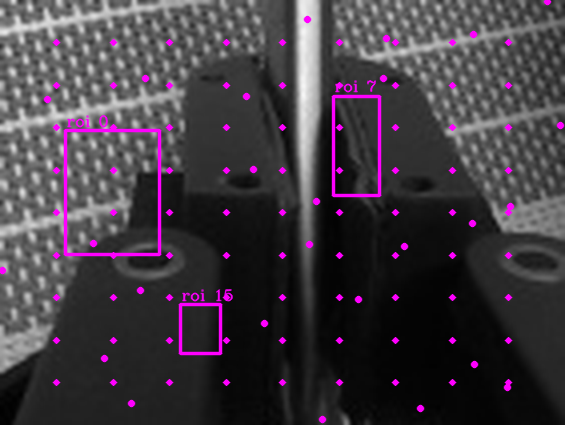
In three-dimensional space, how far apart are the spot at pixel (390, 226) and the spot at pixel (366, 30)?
about 5.1 cm

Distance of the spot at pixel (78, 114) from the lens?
about 10.8 cm

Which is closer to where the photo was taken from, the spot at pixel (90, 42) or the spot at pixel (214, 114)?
the spot at pixel (214, 114)

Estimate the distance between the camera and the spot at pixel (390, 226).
about 7.9 cm

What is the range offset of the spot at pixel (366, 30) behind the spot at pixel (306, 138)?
about 3.0 cm

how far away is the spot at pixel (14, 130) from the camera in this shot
about 10.6 cm

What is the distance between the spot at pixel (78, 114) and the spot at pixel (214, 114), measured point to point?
about 2.6 cm

